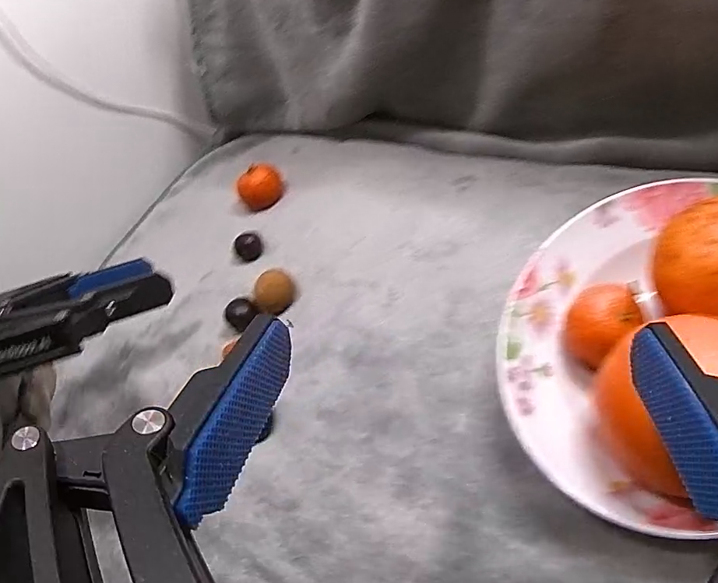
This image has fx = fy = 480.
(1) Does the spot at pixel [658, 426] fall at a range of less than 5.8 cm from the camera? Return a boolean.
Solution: false
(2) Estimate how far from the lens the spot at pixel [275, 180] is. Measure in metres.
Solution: 0.395 m.
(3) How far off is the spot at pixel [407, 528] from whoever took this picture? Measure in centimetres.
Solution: Estimated at 19.4 cm.
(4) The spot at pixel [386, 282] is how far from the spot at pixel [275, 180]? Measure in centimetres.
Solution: It's about 16.0 cm.
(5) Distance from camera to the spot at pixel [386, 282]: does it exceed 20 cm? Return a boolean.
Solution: true
